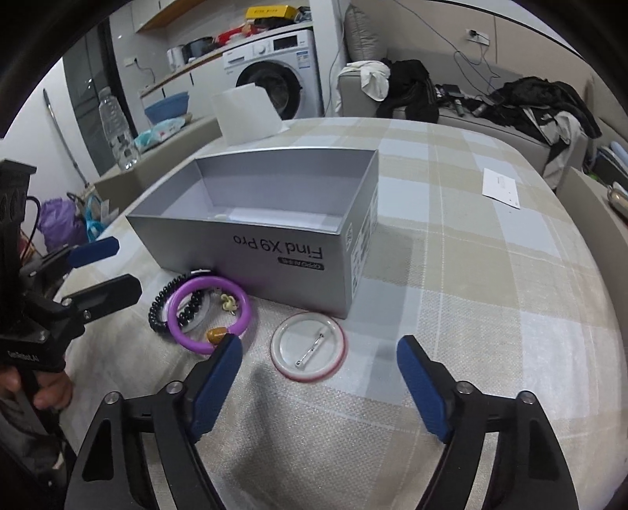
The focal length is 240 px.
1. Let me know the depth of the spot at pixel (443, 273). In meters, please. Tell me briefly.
Estimated at 0.154 m.
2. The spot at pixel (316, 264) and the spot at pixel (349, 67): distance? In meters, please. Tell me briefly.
~1.259 m
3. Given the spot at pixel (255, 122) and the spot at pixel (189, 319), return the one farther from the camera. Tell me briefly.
The spot at pixel (255, 122) is the more distant one.
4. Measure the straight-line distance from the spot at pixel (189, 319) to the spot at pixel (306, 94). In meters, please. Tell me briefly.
I get 1.433 m.
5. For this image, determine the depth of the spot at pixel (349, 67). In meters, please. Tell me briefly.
Approximately 0.861 m.
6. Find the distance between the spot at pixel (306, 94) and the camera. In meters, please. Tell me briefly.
The spot at pixel (306, 94) sits about 1.113 m away.
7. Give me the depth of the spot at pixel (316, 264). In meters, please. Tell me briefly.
It's roughly 0.110 m from the lens.
